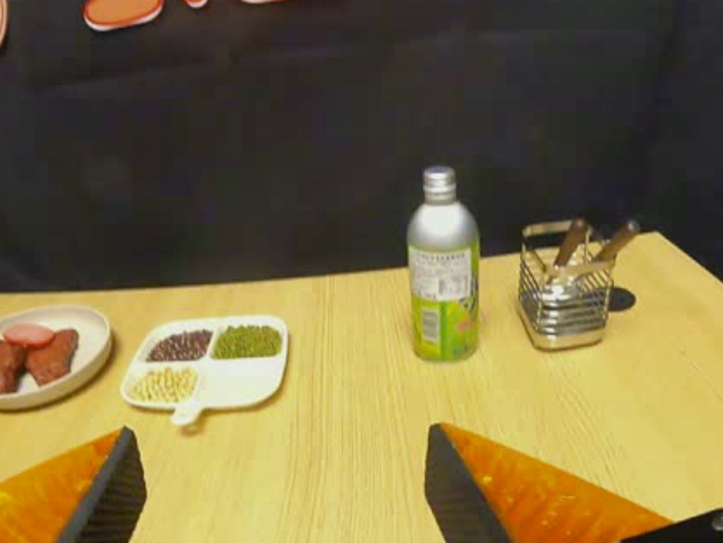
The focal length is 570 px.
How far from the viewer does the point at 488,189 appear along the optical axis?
74.1 centimetres

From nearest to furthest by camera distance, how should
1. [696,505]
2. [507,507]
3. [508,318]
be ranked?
[507,507], [696,505], [508,318]

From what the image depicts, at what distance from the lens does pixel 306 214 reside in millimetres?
771

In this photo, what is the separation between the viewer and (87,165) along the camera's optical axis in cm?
76.7

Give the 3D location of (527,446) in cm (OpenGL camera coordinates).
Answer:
(12.3, -14.8, -38.7)

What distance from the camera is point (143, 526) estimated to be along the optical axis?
1.127 ft

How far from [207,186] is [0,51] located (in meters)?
0.42

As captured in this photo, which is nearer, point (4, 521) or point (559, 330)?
point (4, 521)

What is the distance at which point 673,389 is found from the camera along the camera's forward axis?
407mm

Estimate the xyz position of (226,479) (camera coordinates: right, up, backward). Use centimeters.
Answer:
(-9.4, -18.0, -38.9)

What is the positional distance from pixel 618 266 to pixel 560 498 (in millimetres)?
534

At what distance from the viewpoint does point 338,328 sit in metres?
0.57

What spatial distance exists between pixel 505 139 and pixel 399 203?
172 millimetres

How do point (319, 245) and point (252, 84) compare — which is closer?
point (252, 84)

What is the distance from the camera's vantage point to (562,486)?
11.7 centimetres

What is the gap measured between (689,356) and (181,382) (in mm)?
450

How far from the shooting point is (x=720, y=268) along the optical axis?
0.78 metres

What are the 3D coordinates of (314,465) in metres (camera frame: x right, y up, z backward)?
(-0.030, -0.165, -0.398)

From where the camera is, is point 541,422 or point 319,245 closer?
point 541,422

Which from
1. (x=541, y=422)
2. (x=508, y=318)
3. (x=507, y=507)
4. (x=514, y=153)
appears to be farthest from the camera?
(x=514, y=153)

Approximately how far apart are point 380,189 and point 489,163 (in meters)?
0.15

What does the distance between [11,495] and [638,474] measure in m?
0.38

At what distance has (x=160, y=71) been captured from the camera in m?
0.69
